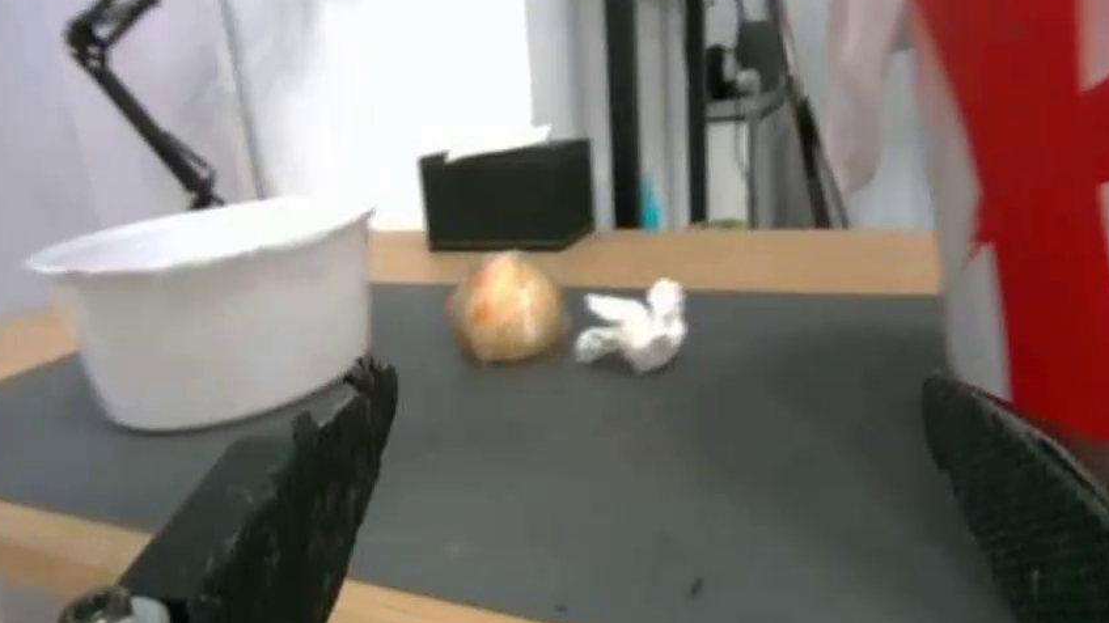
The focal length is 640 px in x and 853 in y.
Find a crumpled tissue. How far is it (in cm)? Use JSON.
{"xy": [631, 329], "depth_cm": 45.0}
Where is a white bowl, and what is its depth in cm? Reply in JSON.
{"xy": [206, 310], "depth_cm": 40.8}
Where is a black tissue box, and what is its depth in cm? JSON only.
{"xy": [506, 193], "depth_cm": 86.0}
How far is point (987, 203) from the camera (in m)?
0.219
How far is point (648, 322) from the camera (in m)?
0.461
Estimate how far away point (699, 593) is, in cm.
27.8
